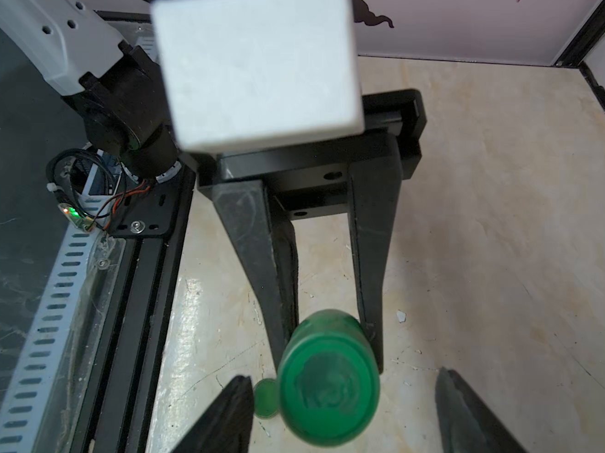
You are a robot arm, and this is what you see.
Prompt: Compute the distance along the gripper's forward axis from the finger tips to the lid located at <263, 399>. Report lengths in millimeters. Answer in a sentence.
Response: Looking down the gripper's axis, the fingertips are behind the lid located at <263, 399> by 135 millimeters.

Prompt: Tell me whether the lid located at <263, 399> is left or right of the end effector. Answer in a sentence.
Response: The lateral correction needed for the lid located at <263, 399> is to the left.

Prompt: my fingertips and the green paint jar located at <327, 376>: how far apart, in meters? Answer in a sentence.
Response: The separation between the fingertips and the green paint jar located at <327, 376> measures 0.007 meters.

